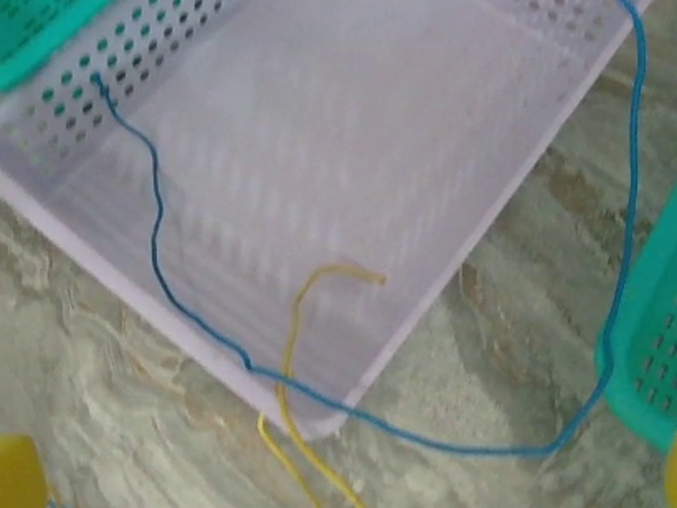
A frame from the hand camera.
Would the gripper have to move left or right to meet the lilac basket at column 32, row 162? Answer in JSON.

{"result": "left"}

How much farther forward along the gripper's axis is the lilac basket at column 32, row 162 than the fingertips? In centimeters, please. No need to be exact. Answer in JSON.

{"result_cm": 30}

